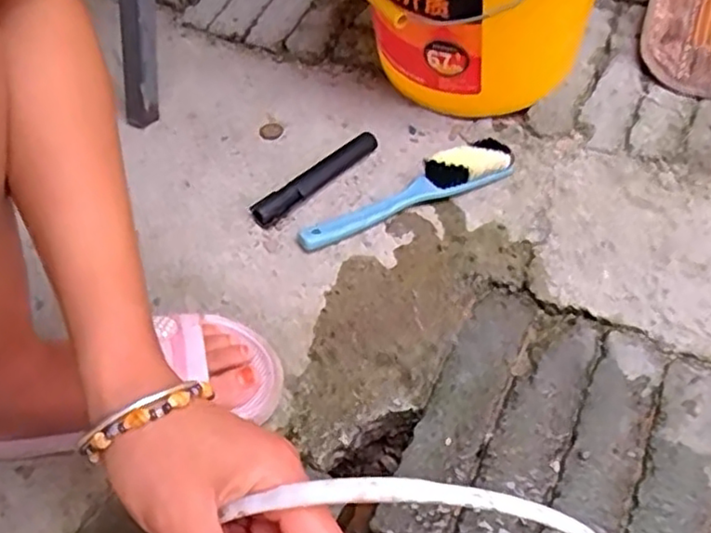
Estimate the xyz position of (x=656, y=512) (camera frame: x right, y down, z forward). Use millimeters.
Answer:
(210, 172, 476)

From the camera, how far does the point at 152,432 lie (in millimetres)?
274

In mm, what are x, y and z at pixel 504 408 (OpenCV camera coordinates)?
(116, 111, 529)

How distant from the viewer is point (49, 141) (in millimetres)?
309

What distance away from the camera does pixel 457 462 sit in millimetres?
500

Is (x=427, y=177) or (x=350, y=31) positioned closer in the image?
(x=427, y=177)

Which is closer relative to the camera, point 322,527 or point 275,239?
point 322,527

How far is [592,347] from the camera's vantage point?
0.559 metres

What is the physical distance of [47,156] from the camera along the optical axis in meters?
0.308

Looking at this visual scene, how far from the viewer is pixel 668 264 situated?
1.969 ft

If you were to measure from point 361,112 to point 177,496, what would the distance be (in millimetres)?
555

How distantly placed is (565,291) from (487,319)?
0.074 metres

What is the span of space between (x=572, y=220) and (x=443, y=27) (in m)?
0.222

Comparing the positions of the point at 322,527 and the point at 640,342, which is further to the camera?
the point at 640,342

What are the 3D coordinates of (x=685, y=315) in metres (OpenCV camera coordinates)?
(0.275, 0.041, 0.570)

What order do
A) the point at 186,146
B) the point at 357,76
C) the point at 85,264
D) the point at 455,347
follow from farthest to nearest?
the point at 357,76, the point at 186,146, the point at 455,347, the point at 85,264

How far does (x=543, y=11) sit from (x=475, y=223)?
271 mm

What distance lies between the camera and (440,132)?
733 mm

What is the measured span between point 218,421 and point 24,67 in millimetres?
182

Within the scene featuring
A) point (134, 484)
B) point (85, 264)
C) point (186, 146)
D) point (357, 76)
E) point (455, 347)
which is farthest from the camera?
point (357, 76)

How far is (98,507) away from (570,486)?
0.338m

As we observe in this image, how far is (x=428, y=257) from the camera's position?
0.619m

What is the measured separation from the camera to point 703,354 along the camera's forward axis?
21.64 inches
